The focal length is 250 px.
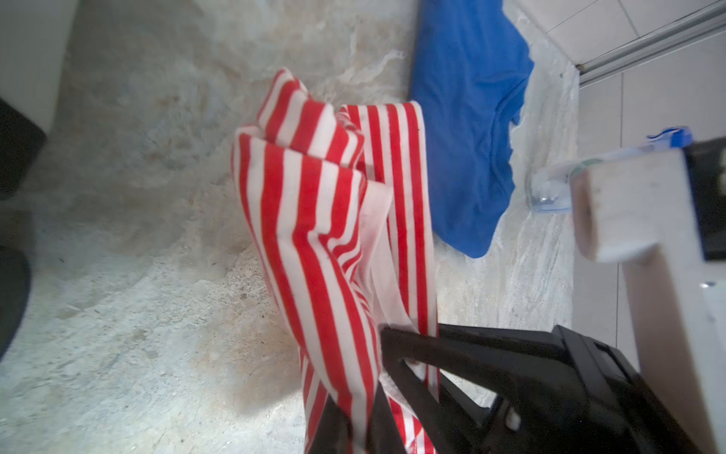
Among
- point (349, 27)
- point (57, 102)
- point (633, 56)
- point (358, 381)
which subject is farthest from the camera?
point (633, 56)

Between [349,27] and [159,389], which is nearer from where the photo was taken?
[159,389]

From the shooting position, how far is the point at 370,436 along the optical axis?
65 mm

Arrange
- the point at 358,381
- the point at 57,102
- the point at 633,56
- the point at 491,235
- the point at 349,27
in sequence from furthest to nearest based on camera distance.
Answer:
the point at 633,56 → the point at 491,235 → the point at 349,27 → the point at 57,102 → the point at 358,381

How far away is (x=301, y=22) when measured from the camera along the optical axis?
0.203 m

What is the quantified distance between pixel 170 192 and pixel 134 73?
66 mm

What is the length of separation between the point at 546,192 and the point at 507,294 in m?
0.150

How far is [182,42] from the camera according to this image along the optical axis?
162 millimetres

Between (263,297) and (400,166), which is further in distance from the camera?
(263,297)

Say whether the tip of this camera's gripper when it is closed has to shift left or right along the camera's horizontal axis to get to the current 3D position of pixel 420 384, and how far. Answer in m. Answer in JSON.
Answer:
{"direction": "right", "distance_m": 0.034}

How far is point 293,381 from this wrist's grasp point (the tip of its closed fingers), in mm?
124

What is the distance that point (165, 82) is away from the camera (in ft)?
0.516

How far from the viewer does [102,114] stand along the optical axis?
143mm

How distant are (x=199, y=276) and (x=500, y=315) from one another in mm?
364

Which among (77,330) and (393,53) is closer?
(77,330)

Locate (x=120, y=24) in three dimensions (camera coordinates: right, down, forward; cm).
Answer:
(-13.3, -11.7, 14.7)

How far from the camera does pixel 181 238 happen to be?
0.161 m

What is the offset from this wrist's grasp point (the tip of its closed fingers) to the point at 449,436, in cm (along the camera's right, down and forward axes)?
(4.2, 2.7, 1.4)

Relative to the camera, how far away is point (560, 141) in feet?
1.490

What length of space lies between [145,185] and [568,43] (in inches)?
27.75

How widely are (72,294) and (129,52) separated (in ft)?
0.432

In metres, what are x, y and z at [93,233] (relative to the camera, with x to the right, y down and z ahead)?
(-0.142, -0.004, 0.140)

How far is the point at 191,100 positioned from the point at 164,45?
3.2cm

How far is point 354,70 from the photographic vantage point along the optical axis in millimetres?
230

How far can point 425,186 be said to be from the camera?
0.486 ft

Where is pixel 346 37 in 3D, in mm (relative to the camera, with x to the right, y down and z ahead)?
(-4, -168, 225)

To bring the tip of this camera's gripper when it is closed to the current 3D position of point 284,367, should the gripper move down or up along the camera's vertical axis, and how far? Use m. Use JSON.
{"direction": "down", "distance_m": 0.040}
